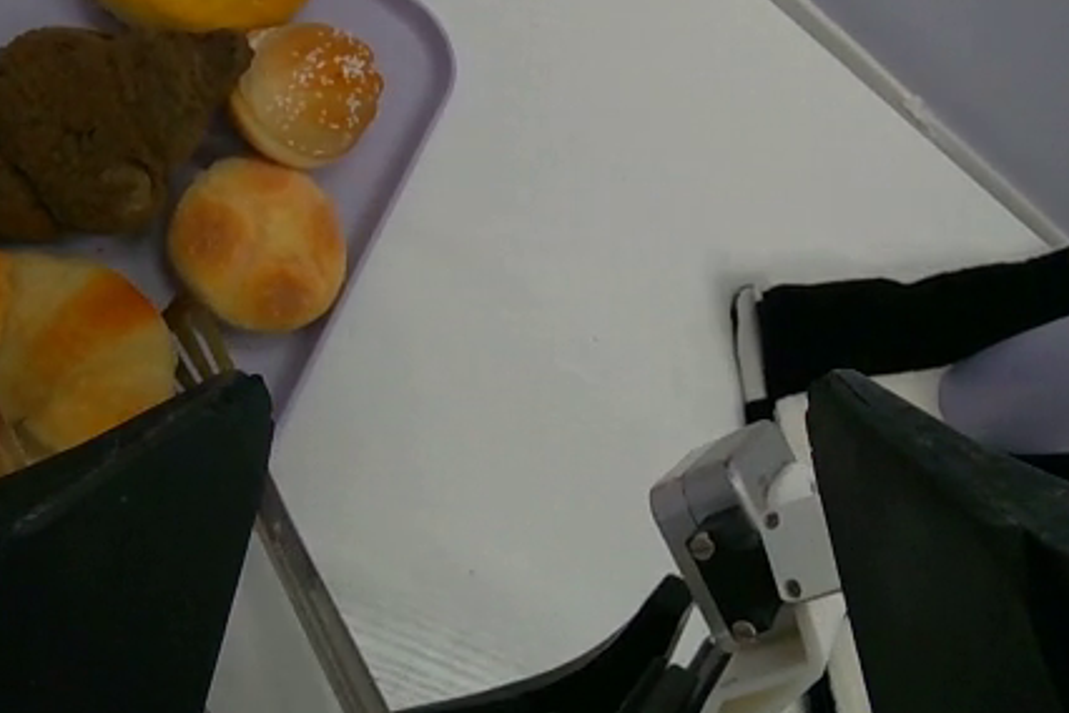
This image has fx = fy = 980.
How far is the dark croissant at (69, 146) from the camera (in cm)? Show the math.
Physical size ≈ 6.8 cm
Edges: (62, 29), (75, 237)
Size in the image = √((75 - 62)² + (237 - 29)²) = 208 px
Distance = focal length × physical size / size in the image = 980 × 6.8 / 208 = 32.0 cm
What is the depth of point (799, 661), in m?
0.205
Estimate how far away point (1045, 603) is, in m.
0.078
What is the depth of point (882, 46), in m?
0.671
